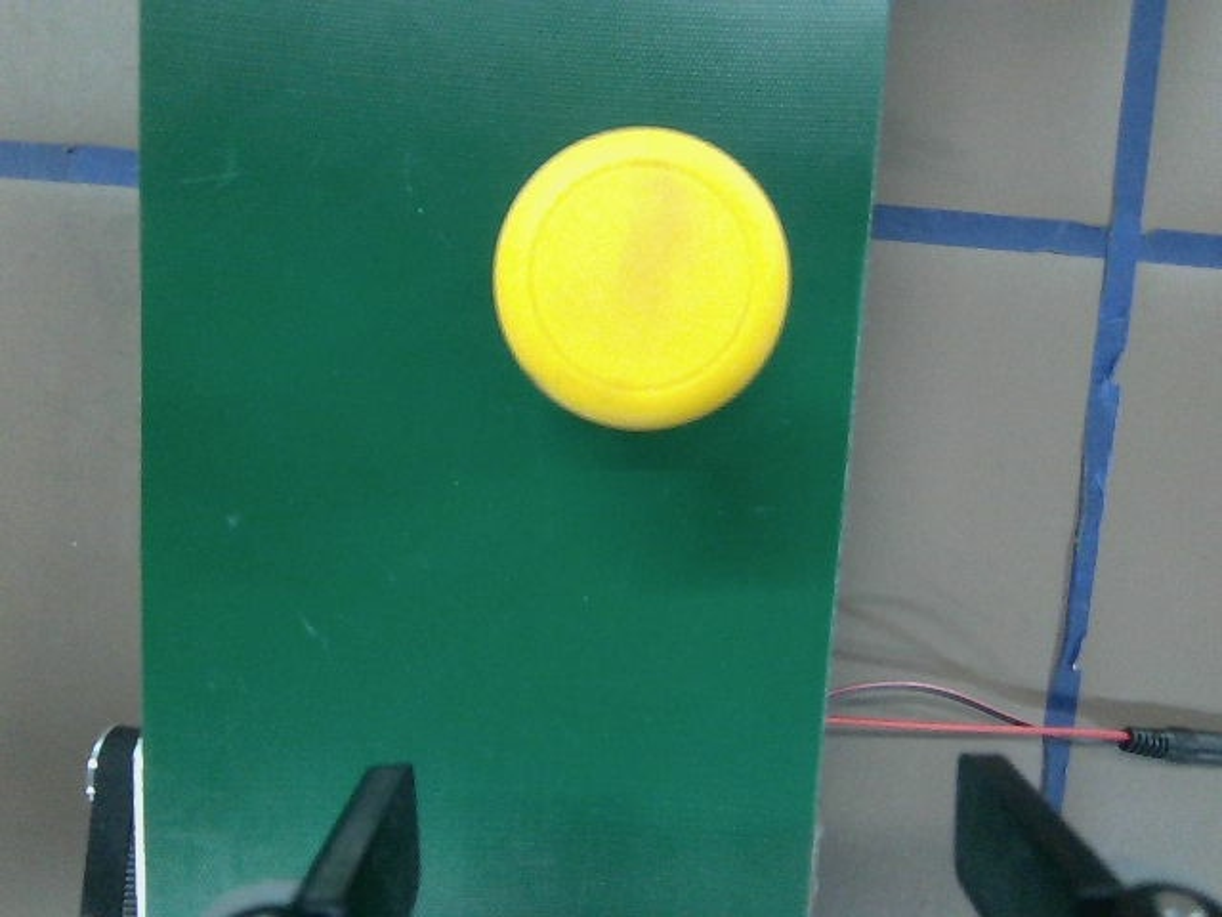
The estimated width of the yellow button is 0.048 m.
